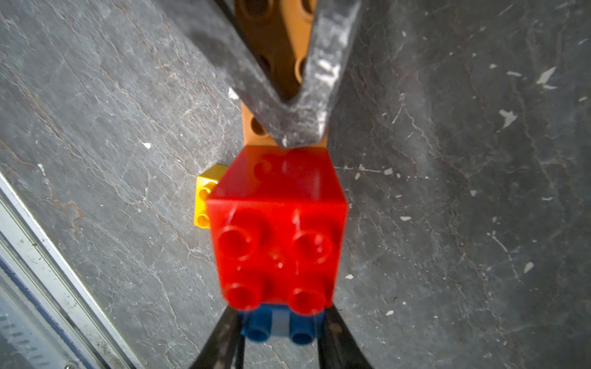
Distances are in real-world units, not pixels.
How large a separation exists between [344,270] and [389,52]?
5.68 inches

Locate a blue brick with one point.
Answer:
(277, 326)

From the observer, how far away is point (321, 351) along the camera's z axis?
74 mm

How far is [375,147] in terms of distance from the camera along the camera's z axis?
136mm

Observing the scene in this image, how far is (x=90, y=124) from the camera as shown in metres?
0.14

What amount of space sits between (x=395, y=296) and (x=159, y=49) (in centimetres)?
24.0

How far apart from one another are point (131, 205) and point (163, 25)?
121mm

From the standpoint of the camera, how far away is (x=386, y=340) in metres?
0.19

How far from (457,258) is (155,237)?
9.36 inches

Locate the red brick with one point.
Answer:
[277, 223]

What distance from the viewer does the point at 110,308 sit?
0.20 m

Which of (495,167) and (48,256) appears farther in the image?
(48,256)

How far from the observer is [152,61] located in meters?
0.13

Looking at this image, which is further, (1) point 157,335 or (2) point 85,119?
(1) point 157,335

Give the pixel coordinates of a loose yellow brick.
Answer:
(203,196)

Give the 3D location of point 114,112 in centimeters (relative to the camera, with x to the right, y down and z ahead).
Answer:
(-11.6, -4.7, 14.1)

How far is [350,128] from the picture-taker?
0.437ft

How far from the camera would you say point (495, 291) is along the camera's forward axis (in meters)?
0.16

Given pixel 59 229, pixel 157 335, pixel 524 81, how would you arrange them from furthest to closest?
pixel 157 335 → pixel 59 229 → pixel 524 81

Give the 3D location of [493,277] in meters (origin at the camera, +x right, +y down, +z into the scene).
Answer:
(0.161, 0.066, 0.159)
